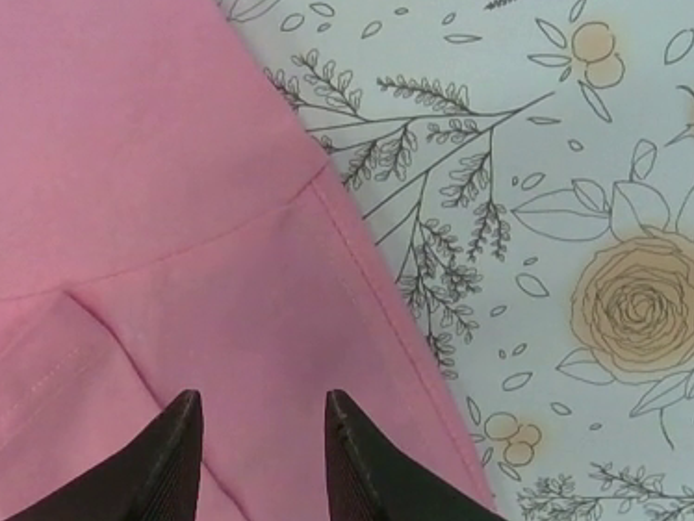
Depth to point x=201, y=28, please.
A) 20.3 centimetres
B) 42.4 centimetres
A
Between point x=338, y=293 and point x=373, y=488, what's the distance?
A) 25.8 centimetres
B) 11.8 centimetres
B
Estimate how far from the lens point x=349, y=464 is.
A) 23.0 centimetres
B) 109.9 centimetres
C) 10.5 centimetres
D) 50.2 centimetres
C
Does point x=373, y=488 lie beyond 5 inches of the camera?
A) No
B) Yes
A
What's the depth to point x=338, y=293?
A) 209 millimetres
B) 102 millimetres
A
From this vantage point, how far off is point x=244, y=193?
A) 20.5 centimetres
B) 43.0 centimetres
A
